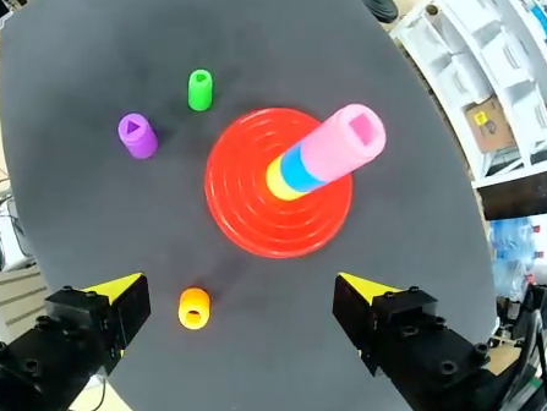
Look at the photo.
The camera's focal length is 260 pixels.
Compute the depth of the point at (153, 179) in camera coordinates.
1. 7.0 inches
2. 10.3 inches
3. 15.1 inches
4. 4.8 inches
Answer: 2
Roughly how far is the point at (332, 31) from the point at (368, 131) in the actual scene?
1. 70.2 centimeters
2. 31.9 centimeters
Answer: 2
